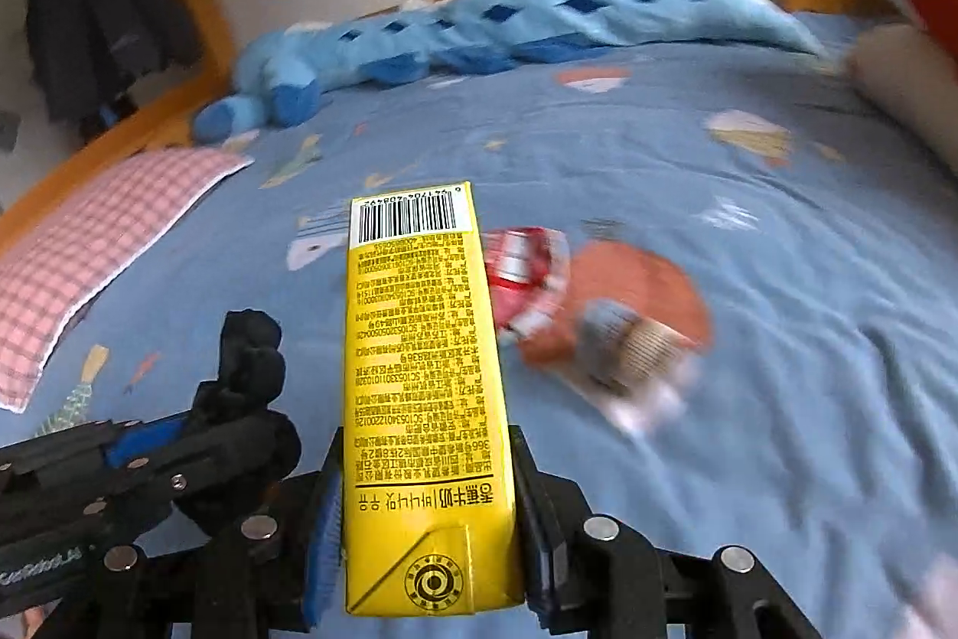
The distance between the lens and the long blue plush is seven hundred seventy-five millimetres.
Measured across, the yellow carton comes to thirty-seven millimetres.
